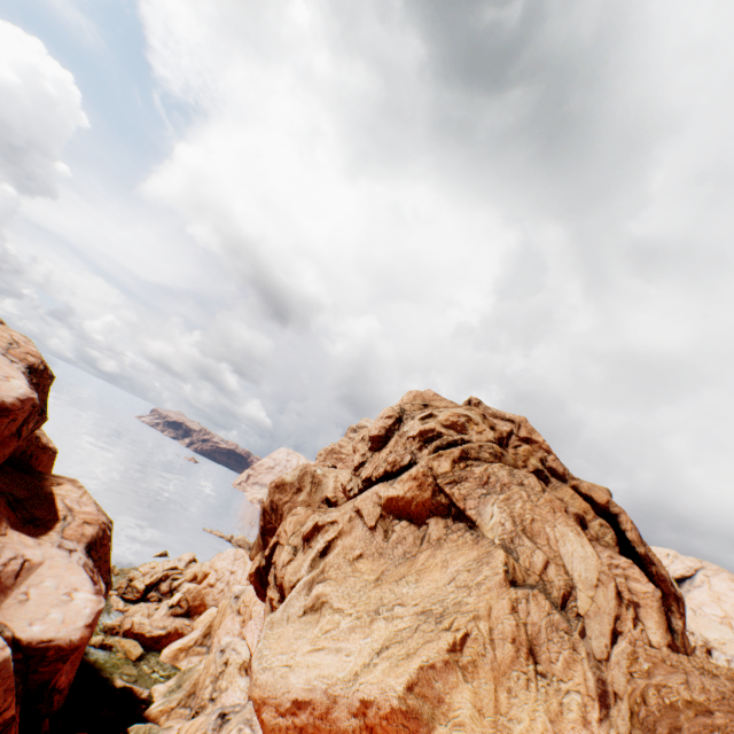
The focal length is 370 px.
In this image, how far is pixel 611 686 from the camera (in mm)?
19641

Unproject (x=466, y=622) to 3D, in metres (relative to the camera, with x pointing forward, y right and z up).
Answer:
(18.62, 5.03, -12.95)

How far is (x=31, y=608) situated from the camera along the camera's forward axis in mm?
20391

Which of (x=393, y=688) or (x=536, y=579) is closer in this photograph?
(x=393, y=688)

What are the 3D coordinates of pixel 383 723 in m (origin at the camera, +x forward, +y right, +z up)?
(15.45, 0.70, -14.99)

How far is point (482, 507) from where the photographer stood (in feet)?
82.1

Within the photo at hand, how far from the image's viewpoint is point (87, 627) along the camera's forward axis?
21422 mm

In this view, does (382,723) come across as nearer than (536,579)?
Yes

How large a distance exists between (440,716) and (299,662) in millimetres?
6776

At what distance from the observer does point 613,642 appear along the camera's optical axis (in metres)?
21.3

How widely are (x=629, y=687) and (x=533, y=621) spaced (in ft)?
21.0

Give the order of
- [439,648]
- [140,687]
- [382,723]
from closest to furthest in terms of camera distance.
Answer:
1. [382,723]
2. [439,648]
3. [140,687]

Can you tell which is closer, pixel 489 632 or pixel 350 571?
pixel 489 632

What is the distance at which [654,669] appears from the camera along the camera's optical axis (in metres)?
20.1

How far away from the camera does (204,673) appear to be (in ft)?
107

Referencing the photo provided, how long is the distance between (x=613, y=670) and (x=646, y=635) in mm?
4368

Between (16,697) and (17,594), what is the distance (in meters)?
4.81

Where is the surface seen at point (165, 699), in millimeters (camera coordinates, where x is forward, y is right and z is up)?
(31750, -17413, -28724)

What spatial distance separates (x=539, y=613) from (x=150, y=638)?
42943mm

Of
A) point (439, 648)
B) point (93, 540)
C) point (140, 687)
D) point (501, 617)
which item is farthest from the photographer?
point (140, 687)

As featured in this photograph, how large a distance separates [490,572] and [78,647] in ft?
77.5

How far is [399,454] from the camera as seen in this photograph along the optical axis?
28031 mm

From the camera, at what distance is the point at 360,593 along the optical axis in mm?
20938
